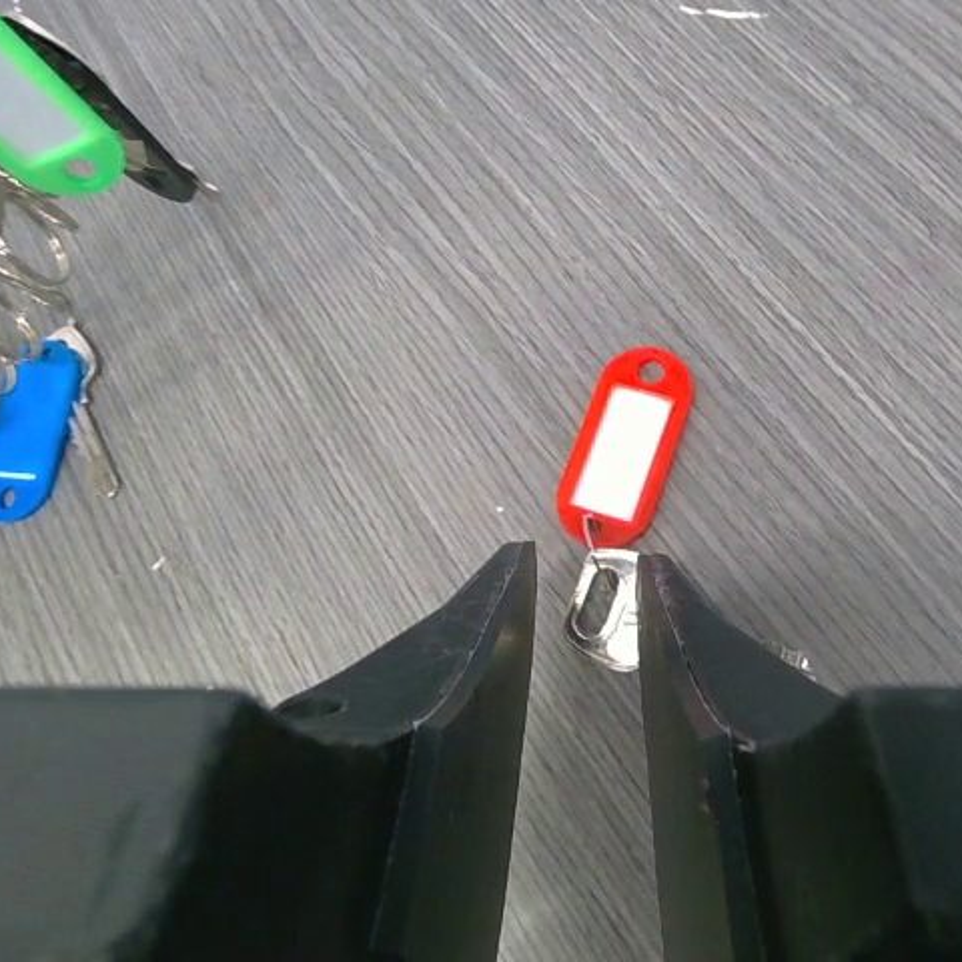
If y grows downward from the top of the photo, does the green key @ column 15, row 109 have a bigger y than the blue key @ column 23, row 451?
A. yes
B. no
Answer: B
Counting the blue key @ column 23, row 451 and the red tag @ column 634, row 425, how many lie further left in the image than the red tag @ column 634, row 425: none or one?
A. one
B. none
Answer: A
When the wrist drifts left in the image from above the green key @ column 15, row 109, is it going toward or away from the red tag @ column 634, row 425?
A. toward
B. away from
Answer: B
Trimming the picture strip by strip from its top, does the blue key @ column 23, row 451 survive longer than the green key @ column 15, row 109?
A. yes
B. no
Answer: A
